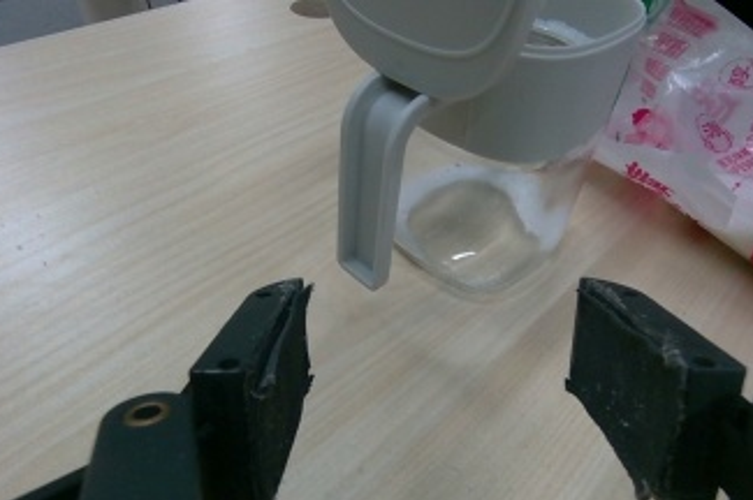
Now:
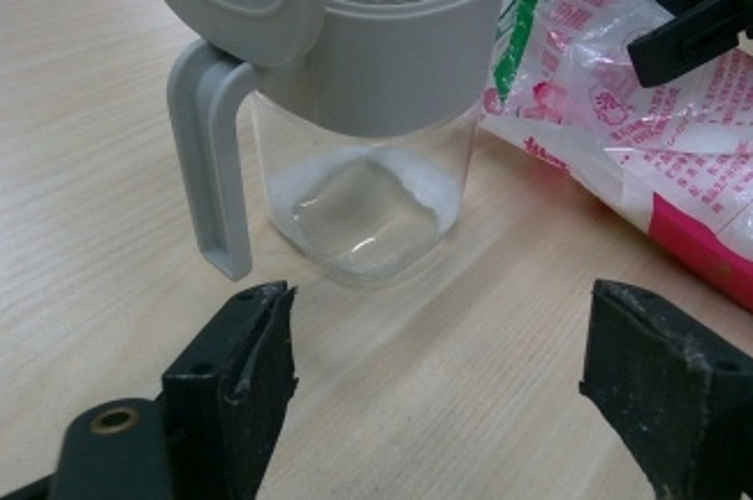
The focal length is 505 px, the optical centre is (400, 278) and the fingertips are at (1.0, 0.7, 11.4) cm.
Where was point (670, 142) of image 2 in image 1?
out of view
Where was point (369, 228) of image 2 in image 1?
[478, 243]
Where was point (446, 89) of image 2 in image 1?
[580, 119]
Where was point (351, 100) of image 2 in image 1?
[501, 128]
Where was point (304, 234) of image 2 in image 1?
[419, 248]
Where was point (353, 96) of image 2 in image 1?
[505, 124]
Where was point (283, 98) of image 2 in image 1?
[432, 124]
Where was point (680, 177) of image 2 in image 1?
out of view
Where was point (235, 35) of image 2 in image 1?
[419, 72]
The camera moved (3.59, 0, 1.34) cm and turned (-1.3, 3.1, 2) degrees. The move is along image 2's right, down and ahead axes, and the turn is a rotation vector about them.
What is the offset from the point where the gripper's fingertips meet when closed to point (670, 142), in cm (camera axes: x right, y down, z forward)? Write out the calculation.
Same point in image 1: out of view, so can't triangulate
Depth ≈ 22.3 cm
Right of the camera = (x - centre x) * depth / focal length = (670 - 400) * 22.3 / 505 = 11.9 cm
Down from the camera = (y - centre y) * depth / focal length = (142 - 278) * 22.3 / 505 = -6.0 cm
Offset = (right, down, depth) - fingertips = (11.9, -6.0, 22.3) - (1.0, 0.7, 11.4) = (10.9, -6.7, 10.9) cm
Would the fingertips close on that exact spot? no
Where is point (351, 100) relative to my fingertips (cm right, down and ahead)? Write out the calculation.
Same point in image 1: (501, 128)
Lens distortion: small
Corrected for the turn = (501, 128) rotated by (1.3, -3.1, -2) degrees = (468, 114)
Disparity in x = 468 - 351 = 117 px
Pixels from centre = 468 - 400 = 68 px
Depth = (focal length * move right - pixels from centre * move ahead) / disparity = (505 * 3.59 - 68 * 1.34) / 117 = (1812.95 - 91.12) / 117 = 1721.83 / 117 = 14.7 cm
Right of the camera = (x - centre x) * depth / focal length = (351 - 400) * 14.7 / 505 = -1.4 cm
Down from the camera = (y - centre y) * depth / focal length = (100 - 278) * 14.7 / 505 = -5.2 cm
Offset = (right, down, depth) - fingertips = (-1.4, -5.2, 14.7) - (1.0, 0.7, 11.4) = (-2.4, -5.9, 3.3) cm
Would the fingertips close on that exact spot? no
